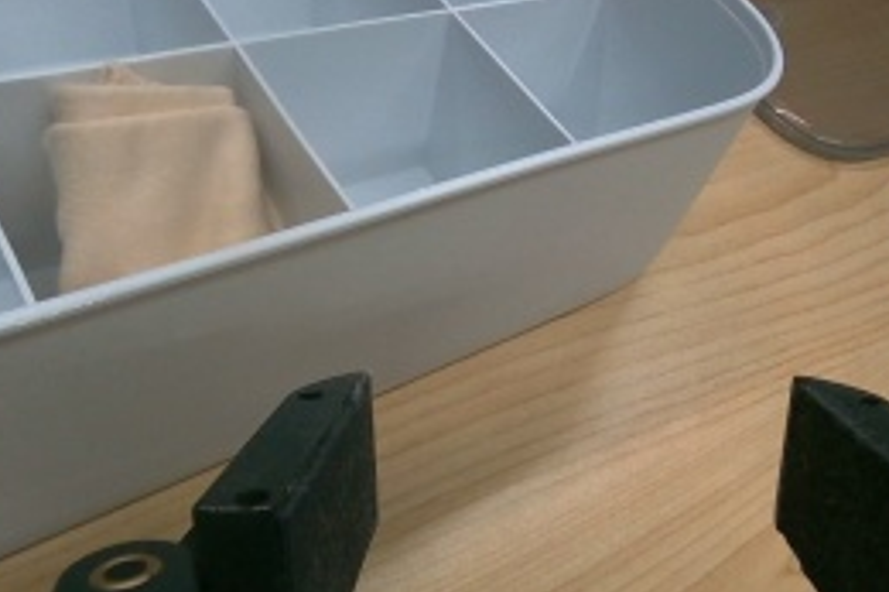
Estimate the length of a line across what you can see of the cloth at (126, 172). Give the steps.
Real span ≈ 4.2 cm
Opposite edges: (56, 187), (253, 146)
Apparent span = √((253 − 56)² + (187 − 146)²) = 201 px
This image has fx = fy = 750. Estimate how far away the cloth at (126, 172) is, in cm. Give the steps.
Depth = focal length × real span / apparent span = 750 × 4.2 / 201 = 15.7 cm
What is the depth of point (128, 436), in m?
0.14
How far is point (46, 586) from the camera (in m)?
0.15
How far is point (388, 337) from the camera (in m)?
0.17
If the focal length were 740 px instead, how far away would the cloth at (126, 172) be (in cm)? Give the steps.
Depth = focal length × real span / apparent span = 740 × 4.2 / 201 = 15.5 cm
